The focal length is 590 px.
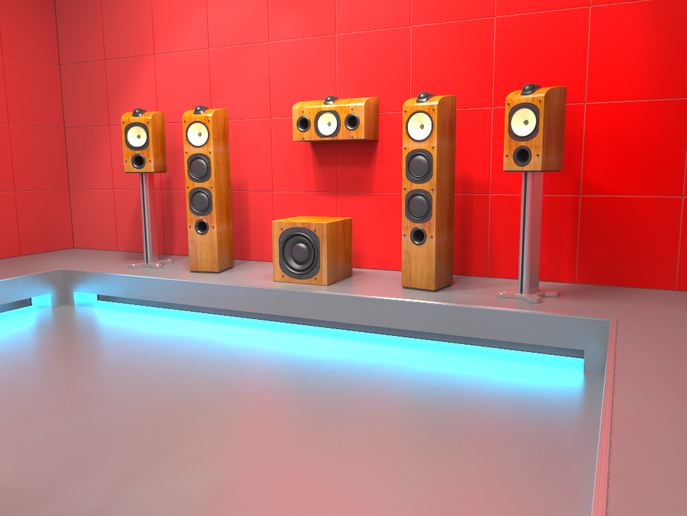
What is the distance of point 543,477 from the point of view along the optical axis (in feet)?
5.83

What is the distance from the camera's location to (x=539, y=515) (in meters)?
1.58

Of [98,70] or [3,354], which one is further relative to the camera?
[98,70]

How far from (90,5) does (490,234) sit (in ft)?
11.6

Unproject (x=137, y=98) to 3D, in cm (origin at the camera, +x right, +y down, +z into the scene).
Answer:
(-157, -122, 455)

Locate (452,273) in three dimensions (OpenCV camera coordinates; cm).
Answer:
(61, 9, 335)

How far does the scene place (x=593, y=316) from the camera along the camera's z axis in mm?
2663

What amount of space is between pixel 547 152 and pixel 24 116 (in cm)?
389

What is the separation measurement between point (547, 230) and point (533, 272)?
1.61ft

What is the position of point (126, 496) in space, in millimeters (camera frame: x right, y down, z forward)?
(-618, 677, 1693)

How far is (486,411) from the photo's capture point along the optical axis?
2255 mm

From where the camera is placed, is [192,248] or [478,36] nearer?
[478,36]

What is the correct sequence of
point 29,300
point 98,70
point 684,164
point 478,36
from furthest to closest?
point 98,70 → point 29,300 → point 478,36 → point 684,164

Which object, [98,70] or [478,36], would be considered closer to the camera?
[478,36]

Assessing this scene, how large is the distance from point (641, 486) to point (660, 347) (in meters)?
1.10

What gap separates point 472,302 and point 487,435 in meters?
0.99

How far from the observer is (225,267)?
12.8ft

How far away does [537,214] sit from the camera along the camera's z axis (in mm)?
2999

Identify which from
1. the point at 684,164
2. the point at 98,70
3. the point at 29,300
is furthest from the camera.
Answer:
the point at 98,70

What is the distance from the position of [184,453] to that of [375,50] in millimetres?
2700

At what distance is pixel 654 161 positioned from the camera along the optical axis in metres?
3.14

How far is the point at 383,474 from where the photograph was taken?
1800 millimetres

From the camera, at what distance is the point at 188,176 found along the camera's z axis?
12.3 ft
